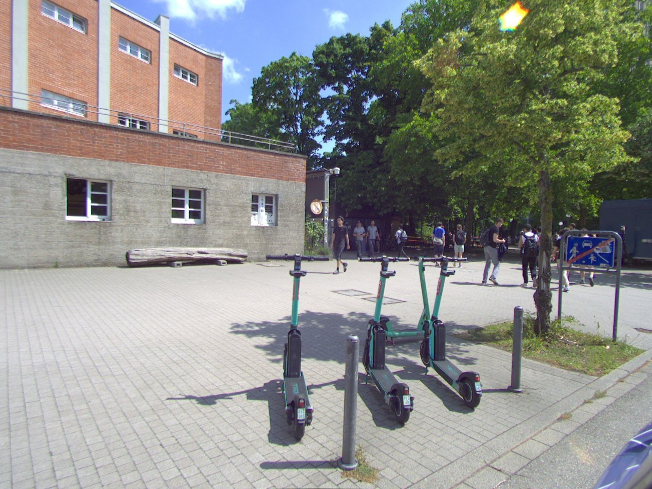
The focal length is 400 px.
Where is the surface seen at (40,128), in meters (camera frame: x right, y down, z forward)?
(-7.78, -3.03, 10.81)

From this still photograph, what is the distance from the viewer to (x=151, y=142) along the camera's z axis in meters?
12.7

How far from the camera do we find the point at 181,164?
13.3 meters

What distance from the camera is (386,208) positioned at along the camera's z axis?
25.2 metres

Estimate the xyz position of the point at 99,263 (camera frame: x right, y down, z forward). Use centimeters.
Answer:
(-672, 53, 1187)

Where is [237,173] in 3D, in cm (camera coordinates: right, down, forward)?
(-322, -246, 1457)

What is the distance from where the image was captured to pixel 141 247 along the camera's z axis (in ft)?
41.3

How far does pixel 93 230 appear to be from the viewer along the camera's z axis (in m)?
11.7

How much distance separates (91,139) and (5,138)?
200cm

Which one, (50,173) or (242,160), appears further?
(242,160)

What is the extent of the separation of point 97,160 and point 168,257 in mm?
3398

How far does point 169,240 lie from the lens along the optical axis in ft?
43.1

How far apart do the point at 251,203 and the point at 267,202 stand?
850mm

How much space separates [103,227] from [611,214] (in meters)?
21.3

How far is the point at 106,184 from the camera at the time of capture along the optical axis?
39.5 ft

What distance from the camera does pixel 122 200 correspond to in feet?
40.0

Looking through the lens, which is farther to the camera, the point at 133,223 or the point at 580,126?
the point at 133,223

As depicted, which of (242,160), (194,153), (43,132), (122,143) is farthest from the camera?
(242,160)

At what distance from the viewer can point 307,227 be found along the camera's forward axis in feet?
57.5

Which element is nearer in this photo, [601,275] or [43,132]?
[43,132]

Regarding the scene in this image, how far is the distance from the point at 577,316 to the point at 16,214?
43.9ft

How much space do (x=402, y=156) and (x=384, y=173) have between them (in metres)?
6.06

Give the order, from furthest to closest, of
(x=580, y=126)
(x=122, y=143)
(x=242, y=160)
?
(x=242, y=160) → (x=122, y=143) → (x=580, y=126)
